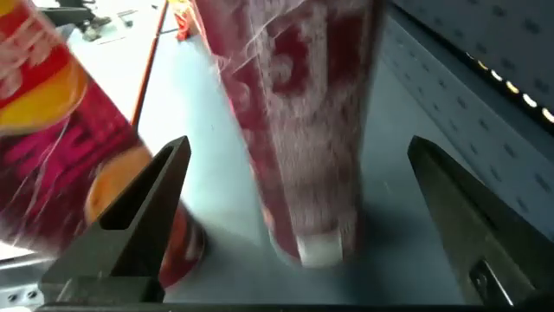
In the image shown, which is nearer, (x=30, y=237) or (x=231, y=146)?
(x=30, y=237)

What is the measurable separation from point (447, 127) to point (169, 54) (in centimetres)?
37.2

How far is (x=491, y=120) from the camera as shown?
0.193 meters

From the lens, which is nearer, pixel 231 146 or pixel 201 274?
pixel 201 274

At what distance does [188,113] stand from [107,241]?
25.7 cm

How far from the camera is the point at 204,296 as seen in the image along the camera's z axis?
18.9cm

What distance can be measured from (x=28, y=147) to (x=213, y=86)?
0.833 ft

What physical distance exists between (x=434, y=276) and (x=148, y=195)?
172mm

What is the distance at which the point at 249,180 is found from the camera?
243 millimetres

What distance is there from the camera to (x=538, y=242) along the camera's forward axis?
0.232ft

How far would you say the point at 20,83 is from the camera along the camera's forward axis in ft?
0.296

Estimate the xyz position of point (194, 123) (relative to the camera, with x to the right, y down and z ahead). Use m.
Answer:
(-0.087, -0.034, 0.302)

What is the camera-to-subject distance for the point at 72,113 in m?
0.109

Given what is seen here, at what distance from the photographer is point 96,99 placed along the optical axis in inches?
4.62

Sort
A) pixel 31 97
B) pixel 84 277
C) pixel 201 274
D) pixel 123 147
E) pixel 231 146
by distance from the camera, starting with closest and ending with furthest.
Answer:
pixel 84 277, pixel 31 97, pixel 123 147, pixel 201 274, pixel 231 146

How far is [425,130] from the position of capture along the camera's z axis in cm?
24.6

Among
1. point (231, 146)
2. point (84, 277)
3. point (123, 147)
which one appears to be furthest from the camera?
point (231, 146)

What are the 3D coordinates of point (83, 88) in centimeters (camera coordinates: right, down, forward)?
(-7.6, -2.6, 11.1)

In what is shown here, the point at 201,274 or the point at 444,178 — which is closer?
the point at 444,178

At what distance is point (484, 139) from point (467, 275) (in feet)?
0.515

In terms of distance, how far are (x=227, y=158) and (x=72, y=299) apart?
206 millimetres

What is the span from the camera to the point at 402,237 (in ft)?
0.622

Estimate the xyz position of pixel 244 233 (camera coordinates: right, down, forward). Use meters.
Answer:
(-0.024, 0.059, 0.213)
